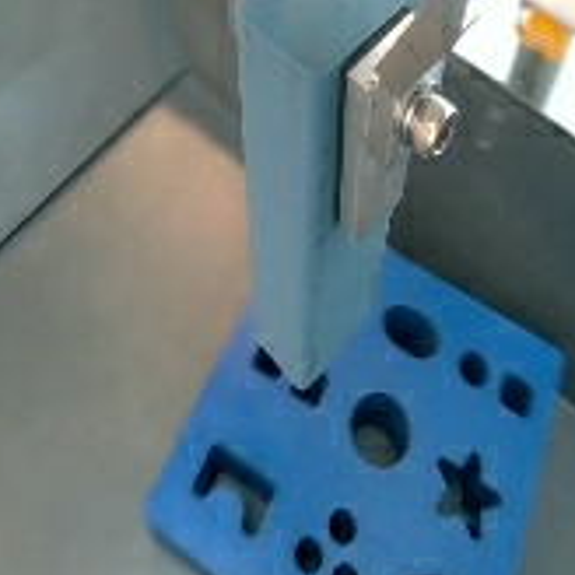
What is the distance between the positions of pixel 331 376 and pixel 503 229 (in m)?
0.16

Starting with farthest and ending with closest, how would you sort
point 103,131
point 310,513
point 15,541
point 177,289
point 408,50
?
point 103,131 → point 177,289 → point 15,541 → point 310,513 → point 408,50

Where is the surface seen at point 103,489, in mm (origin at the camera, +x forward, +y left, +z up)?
(417, 140, -115)

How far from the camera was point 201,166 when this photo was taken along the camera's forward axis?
54.4 centimetres

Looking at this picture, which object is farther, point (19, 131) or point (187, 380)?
point (19, 131)

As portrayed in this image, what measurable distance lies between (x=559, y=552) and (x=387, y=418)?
0.15 metres

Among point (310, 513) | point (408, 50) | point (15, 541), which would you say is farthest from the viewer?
point (15, 541)

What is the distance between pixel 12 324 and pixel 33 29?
207 mm

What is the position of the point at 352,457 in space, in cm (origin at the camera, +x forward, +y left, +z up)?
(38.0, -4.5, -8.8)

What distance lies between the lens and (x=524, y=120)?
1.251 ft

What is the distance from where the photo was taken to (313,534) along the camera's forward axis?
35.9 cm

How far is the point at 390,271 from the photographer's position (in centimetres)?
44.0

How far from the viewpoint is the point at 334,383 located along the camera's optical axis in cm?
40.1

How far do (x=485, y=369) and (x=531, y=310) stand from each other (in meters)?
0.07

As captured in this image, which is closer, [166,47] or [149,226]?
[149,226]

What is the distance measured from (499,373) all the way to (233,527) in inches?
8.31

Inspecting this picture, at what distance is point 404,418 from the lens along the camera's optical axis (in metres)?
0.40

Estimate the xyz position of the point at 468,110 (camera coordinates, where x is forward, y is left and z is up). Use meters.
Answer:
(0.407, -0.136, 0.100)

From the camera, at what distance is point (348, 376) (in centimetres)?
40.3

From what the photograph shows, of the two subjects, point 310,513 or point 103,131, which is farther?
point 103,131

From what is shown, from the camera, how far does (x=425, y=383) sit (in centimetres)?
40.2

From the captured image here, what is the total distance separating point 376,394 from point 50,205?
1.104 ft

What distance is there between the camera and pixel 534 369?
1.339 ft
